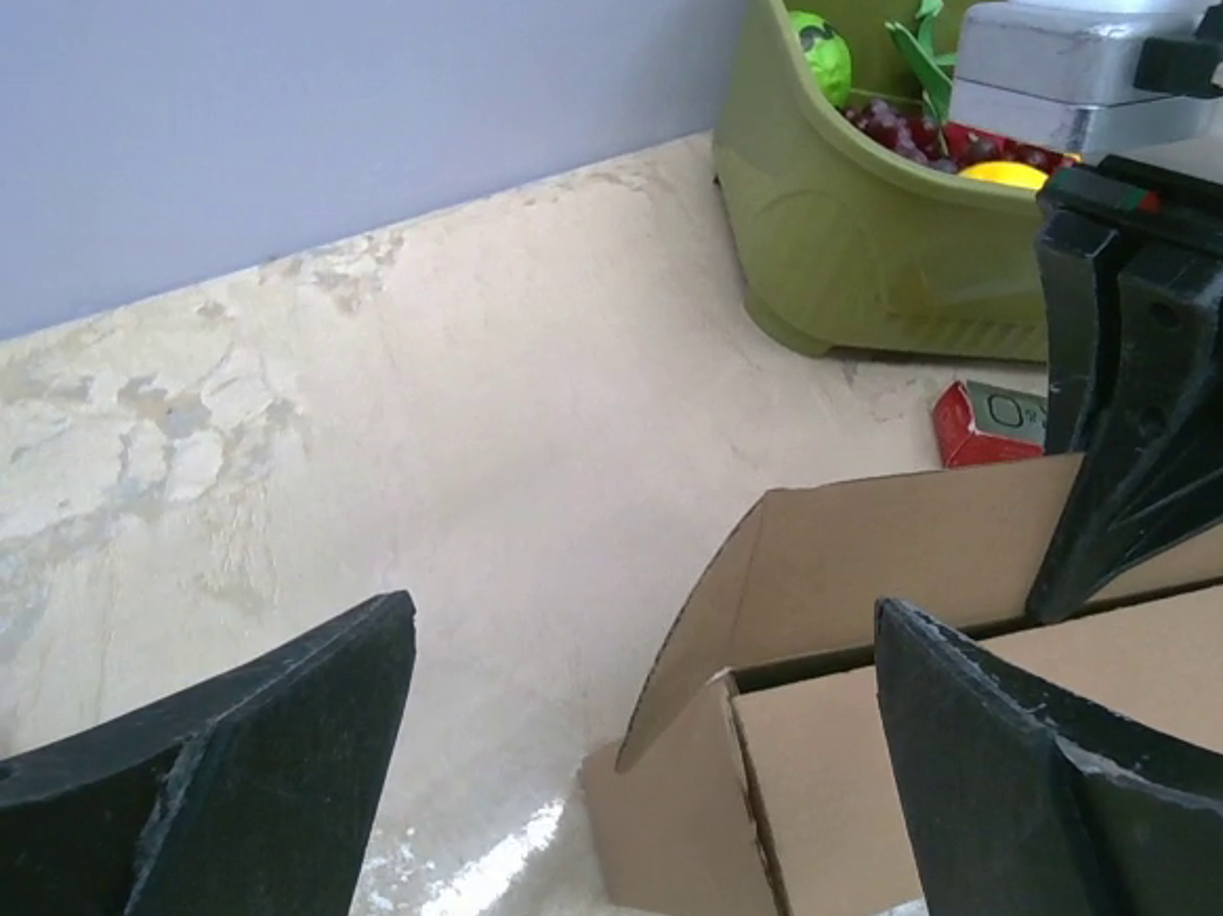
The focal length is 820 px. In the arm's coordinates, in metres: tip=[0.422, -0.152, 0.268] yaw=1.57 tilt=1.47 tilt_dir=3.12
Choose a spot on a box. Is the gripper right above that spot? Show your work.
Box: at (744, 807)
Going straight down, the gripper lands at: (526, 873)
Offset right in the image ≈ 0.042 m
Offset up in the image ≈ -0.013 m, ignoring height (the point only appears above the landing spot because of the viewpoint)
Image right, in the arm's axes = (cos(yaw), sin(yaw)) = (cos(1.57), sin(1.57)) = (0.001, 1.000)
Image up, in the arm's axes = (-sin(yaw), cos(yaw)) = (-1.000, 0.001)
Move = offset right × image right + offset up × image up = 0.042 × (0.001, 1.000) + (-0.013) × (-1.000, 0.001) = (0.013, 0.042) m
New position = tip + move = (0.422, -0.152) + (0.013, 0.042) = (0.435, -0.110) m
Length of the move = √(0.013² + 0.042²) = 0.044 m
Lined up (within 0.02 m)? 0.044 ≥ 0.02, so no
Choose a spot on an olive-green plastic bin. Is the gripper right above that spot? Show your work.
Olive-green plastic bin: at (871, 251)
Going straight down, the gripper lands at: (526, 873)
Offset right in the image ≈ 0.153 m
Offset up in the image ≈ 0.316 m
Image right, in the arm's axes = (cos(yaw), sin(yaw)) = (cos(1.57), sin(1.57)) = (0.001, 1.000)
Image up, in the arm's axes = (-sin(yaw), cos(yaw)) = (-1.000, 0.001)
Move = offset right × image right + offset up × image up = 0.153 × (0.001, 1.000) + 0.316 × (-1.000, 0.001) = (-0.316, 0.153) m
New position = tip + move = (0.422, -0.152) + (-0.316, 0.153) = (0.106, 0.001) m
Length of the move = √((-0.316)² + 0.153²) = 0.351 m
Lined up (within 0.02 m)? 0.351 ≥ 0.02, so no
